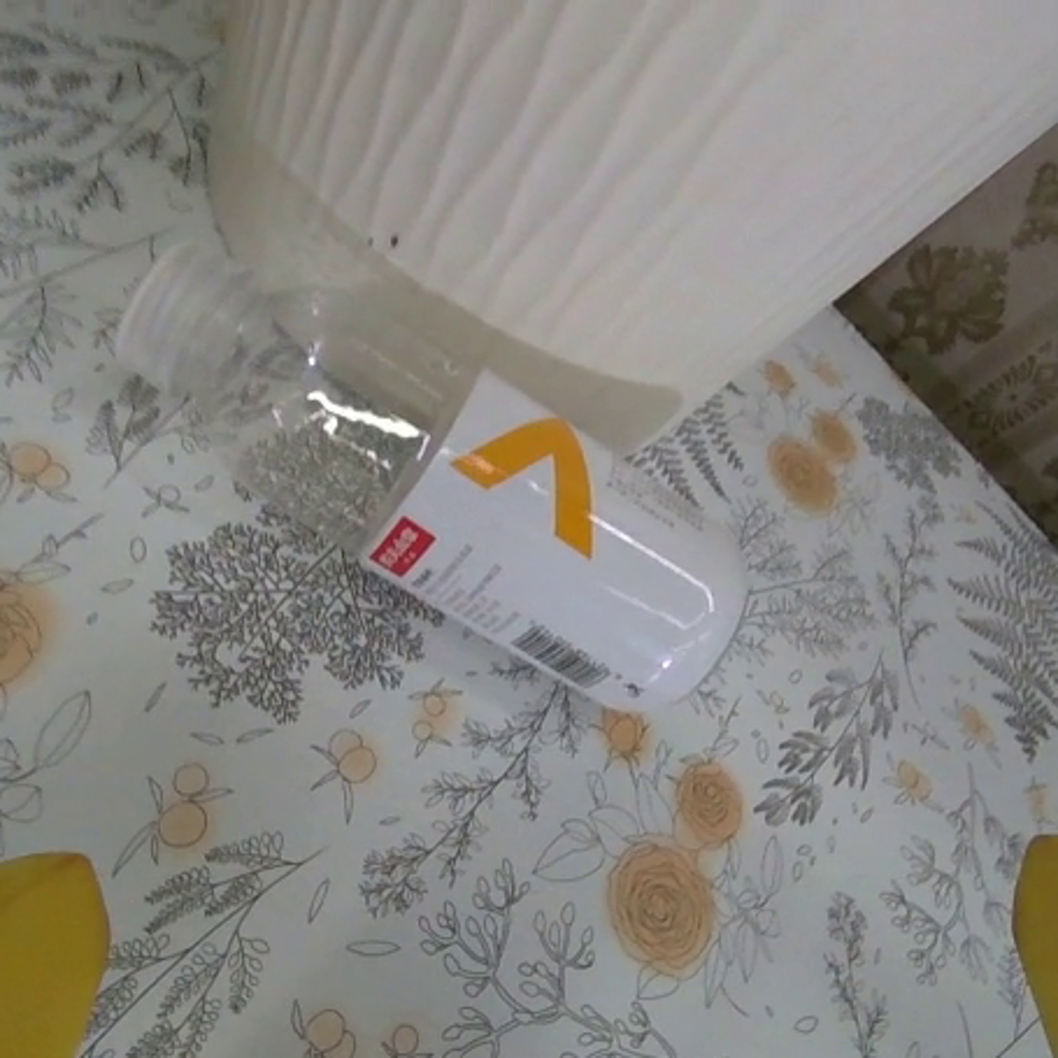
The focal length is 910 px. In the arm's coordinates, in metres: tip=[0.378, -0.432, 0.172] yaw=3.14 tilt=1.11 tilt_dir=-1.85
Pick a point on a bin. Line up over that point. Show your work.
Bin: pixel (717, 166)
Spot straight below the gripper: (235, 1037)
Offset right in the picture ~ 0.050 m
Offset up in the picture ~ 0.169 m
Picture right, in the arm's axes = (cos(yaw), sin(yaw)) = (cos(3.14), sin(3.14)) = (-1.000, 0.002)
Picture up, in the arm's axes = (-sin(yaw), cos(yaw)) = (-0.002, -1.000)
Move = offset right * picture right + offset up * picture up = 0.050 * (-1.000, 0.002) + 0.169 * (-0.002, -1.000) = (-0.050, -0.169) m
New position = tip + move = (0.378, -0.432) + (-0.050, -0.169) = (0.328, -0.601) m
Length of the move = sqrt((-0.050)**2 + (-0.169)**2) = 0.176 m
Already lined up (within 0.02 m)? 0.176 >= 0.02, so no
